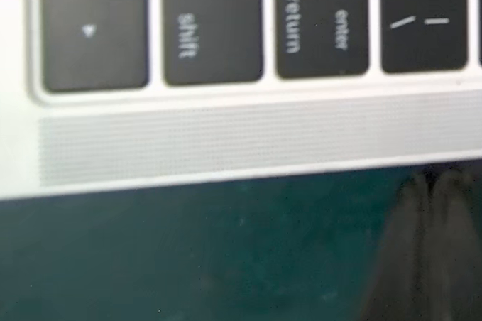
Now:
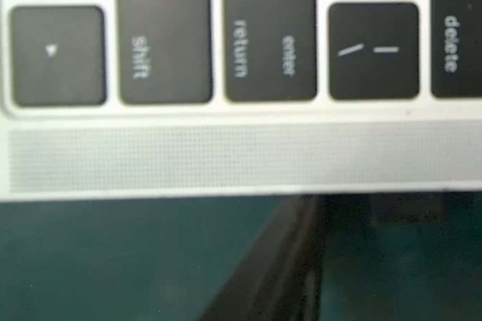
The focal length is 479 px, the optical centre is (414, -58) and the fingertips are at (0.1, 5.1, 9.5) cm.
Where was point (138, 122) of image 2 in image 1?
[184, 104]
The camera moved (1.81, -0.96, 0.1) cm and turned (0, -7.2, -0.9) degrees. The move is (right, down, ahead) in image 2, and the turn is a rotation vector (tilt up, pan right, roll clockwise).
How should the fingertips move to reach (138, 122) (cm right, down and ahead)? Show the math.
In image 1: (184, 104)
Lens distortion: small
Corrected for the turn = (184, 104) rotated by (0, 7.2, 0.9) degrees = (252, 93)
Disparity in x = 252 - 138 = 114 px
Pixels from centre = 252 - 414 = -162 px
Depth = (focal length * move right - pixels from centre * move ahead) / disparity = (479 * 1.81 - (-162) * 0.1) / 114 = (866.99 - (-16.2)) / 114 = 883.19 / 114 = 7.7 cm
Right of the camera ≈ -4.5 cm
Down from the camera ≈ 2.7 cm
From the fingertips = (right, down, depth) - fingertips = (-4.5, 2.7, 7.7) - (0.1, 5.1, 9.5) = (-4.6, -2.4, -1.8) cm
Is that point where the fingertips would close? no
